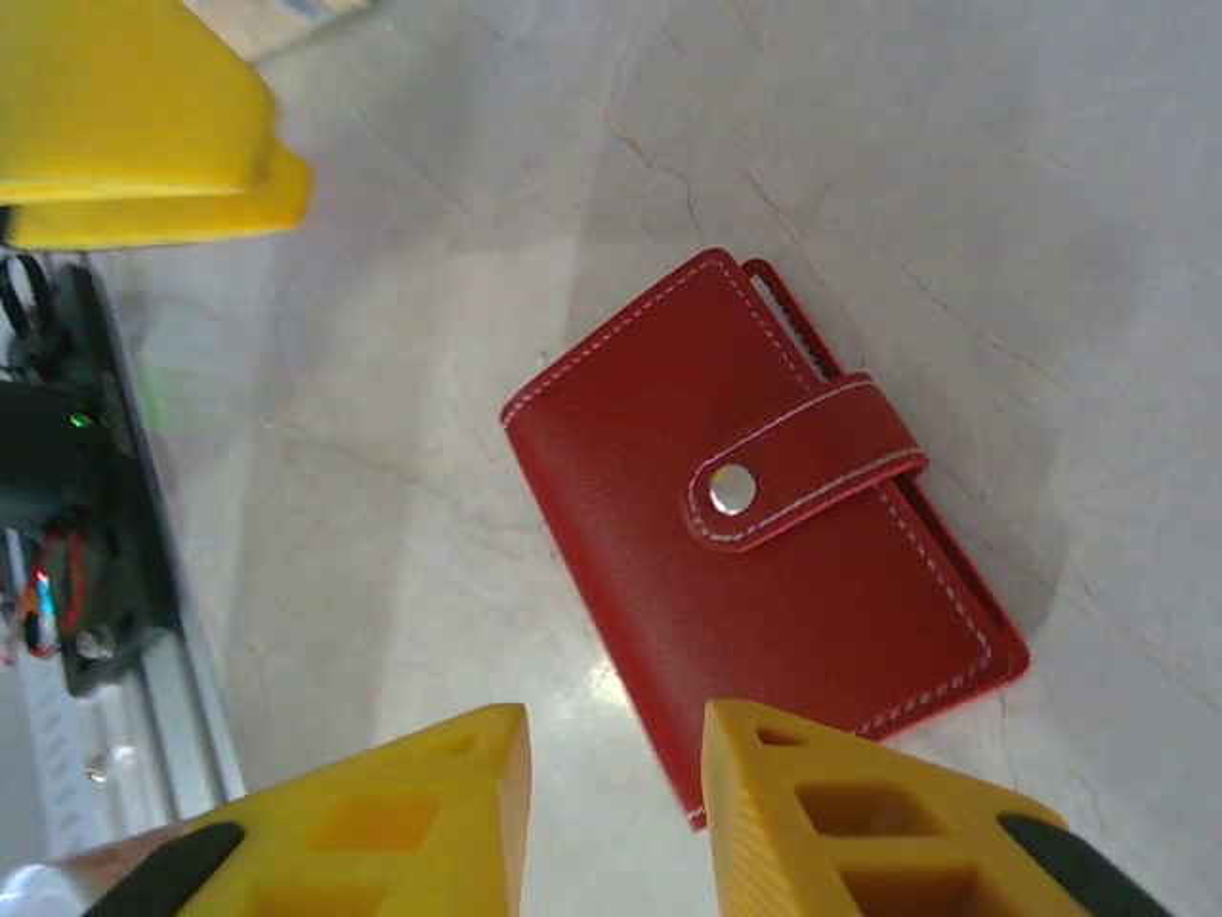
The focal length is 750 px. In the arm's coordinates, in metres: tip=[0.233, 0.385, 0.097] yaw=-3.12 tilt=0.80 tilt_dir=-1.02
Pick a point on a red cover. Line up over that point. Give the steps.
Red cover: pixel (829, 602)
Where the gripper would land: (789, 689)
Gap right in the picture ≈ 0.014 m
Gap up in the picture ≈ 0.018 m
Picture right, in the arm's axes = (cos(yaw), sin(yaw)) = (cos(-3.12), sin(-3.12)) = (-1.000, -0.022)
Picture up, in the arm's axes = (-sin(yaw), cos(yaw)) = (0.022, -1.000)
Move = gap right × picture right + gap up × picture up = 0.014 × (-1.000, -0.022) + 0.018 × (0.022, -1.000) = (-0.014, -0.018) m
New position = tip + move = (0.233, 0.385) + (-0.014, -0.018) = (0.219, 0.367) m
Length of the move = √((-0.014)² + (-0.018)²) = 0.023 m
Lined up before moving (within 0.02 m)? 0.023 ≥ 0.02, so no
